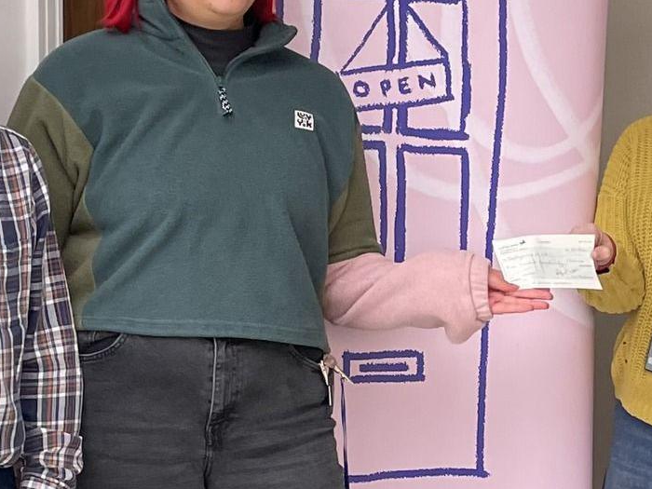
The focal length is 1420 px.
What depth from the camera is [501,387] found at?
2537 mm

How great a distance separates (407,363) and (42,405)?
0.75 metres

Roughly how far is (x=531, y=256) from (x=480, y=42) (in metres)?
0.43

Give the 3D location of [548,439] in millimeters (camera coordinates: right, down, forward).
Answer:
(402, 355, 2559)

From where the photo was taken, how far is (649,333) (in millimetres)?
2375

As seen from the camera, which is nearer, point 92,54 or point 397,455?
point 92,54

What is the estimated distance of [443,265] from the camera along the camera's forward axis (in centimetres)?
231

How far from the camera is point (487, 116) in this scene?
2486 mm

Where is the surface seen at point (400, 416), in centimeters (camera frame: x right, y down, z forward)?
(13, 30, 251)

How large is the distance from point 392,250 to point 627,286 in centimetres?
42

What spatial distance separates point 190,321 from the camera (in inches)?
79.8

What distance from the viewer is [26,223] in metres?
1.95

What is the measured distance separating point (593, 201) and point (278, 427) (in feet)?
2.55

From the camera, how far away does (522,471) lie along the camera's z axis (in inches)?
100

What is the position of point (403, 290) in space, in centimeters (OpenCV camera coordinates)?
(13, 7, 229)

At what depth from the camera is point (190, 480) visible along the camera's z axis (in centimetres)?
208

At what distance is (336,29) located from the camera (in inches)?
95.3

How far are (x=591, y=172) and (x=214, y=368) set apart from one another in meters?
0.86

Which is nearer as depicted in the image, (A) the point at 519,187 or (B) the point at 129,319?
(B) the point at 129,319

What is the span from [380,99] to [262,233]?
0.48 metres
